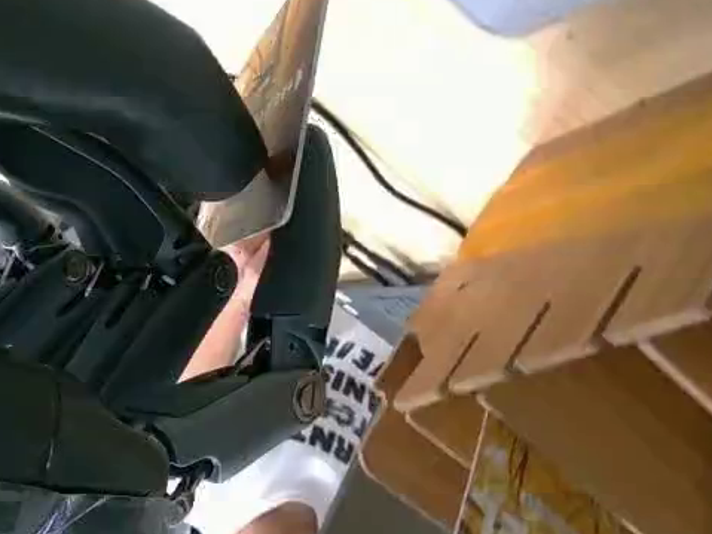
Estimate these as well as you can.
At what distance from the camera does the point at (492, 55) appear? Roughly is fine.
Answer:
Roughly 9 in
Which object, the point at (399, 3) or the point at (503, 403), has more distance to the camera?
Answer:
The point at (399, 3)
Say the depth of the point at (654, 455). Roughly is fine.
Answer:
Roughly 8 in
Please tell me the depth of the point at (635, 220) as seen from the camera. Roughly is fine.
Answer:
Roughly 7 in
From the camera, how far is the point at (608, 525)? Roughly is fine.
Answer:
Roughly 8 in
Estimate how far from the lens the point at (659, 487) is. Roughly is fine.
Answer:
Roughly 8 in
